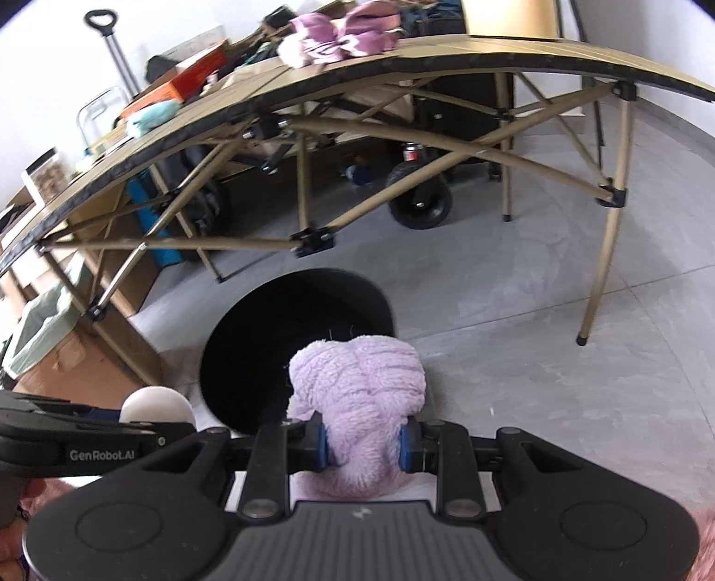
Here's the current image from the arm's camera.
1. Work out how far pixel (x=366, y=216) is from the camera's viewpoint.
Depth: 1.023m.
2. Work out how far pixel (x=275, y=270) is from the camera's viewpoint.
Depth: 0.935m.
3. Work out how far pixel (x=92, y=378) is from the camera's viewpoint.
Depth: 0.515m.
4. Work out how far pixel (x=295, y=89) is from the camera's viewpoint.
Depth: 0.211m.
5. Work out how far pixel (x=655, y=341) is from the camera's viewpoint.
Depth: 0.492m.
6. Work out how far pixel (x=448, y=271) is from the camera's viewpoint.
Depth: 0.769m.
